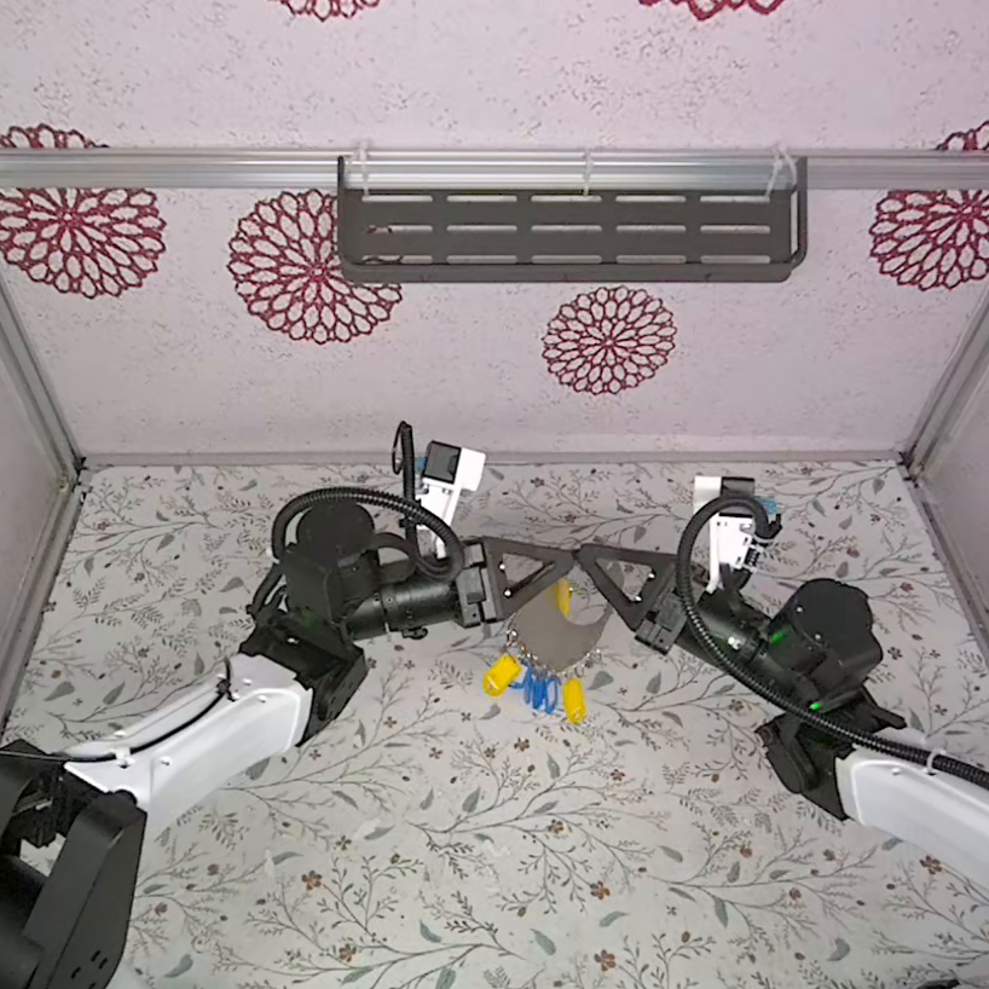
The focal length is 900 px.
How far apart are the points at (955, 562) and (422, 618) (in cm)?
84.5
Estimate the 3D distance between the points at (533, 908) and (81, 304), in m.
0.860
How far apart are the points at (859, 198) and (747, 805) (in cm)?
67.3
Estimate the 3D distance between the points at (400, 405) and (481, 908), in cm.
65.6
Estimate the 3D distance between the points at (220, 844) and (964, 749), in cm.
78.7
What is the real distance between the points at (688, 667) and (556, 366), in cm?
42.7
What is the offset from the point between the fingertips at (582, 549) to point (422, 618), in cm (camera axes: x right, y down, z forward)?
-13.1, 5.4, -4.3
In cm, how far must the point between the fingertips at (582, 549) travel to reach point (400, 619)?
16.4
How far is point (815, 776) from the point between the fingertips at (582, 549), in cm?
24.5
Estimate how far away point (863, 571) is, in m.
1.122
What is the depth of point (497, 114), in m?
0.919
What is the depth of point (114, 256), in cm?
104.0
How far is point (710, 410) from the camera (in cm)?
123.5
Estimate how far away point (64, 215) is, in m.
1.003
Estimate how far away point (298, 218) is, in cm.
100.7
